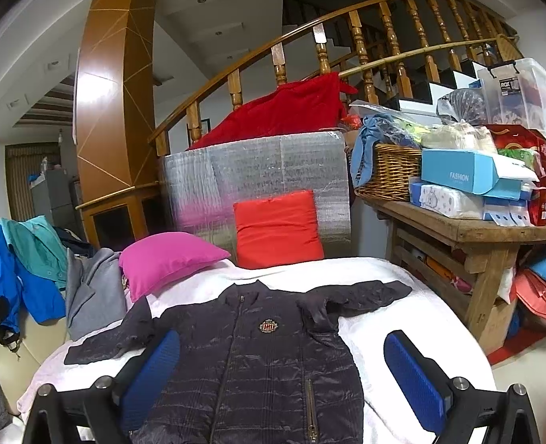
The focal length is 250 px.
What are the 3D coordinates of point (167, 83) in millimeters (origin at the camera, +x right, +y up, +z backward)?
(-1840, 2509, -3517)

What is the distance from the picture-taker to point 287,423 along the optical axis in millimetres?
294

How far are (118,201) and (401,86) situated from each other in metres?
1.727

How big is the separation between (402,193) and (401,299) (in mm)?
396

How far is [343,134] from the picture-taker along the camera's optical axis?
104.0 cm

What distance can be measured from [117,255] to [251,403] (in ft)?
2.894

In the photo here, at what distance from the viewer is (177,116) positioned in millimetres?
1244

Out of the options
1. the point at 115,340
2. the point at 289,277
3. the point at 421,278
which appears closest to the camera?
the point at 115,340

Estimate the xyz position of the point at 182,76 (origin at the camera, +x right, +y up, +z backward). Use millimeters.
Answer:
(-1542, 2557, -3462)

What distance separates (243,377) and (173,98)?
4678 millimetres

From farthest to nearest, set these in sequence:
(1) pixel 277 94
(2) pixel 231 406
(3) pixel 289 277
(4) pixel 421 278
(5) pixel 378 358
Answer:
(1) pixel 277 94, (4) pixel 421 278, (3) pixel 289 277, (5) pixel 378 358, (2) pixel 231 406

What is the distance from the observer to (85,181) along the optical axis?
1048 millimetres

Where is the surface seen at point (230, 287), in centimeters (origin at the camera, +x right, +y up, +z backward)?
(-14.9, -22.4, -81.5)

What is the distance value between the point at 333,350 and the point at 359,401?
143mm

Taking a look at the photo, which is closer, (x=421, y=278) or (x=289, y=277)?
(x=289, y=277)

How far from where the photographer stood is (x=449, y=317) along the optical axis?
1.672 feet

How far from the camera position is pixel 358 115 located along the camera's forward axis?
890 mm

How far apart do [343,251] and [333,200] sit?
0.947ft

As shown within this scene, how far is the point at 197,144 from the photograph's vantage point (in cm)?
122.3

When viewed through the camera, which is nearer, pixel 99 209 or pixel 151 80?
pixel 99 209

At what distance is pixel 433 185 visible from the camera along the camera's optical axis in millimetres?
643

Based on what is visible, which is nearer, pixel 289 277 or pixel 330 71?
pixel 289 277

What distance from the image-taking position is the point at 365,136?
0.835 meters
